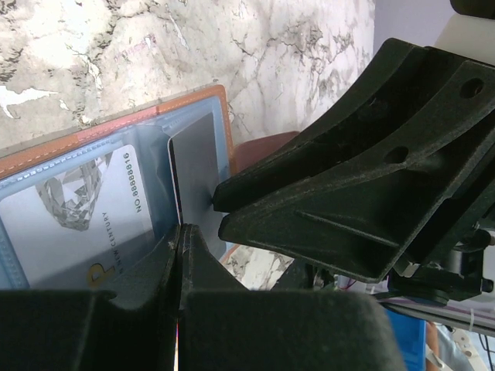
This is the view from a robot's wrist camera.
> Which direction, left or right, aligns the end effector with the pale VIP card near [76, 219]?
Left
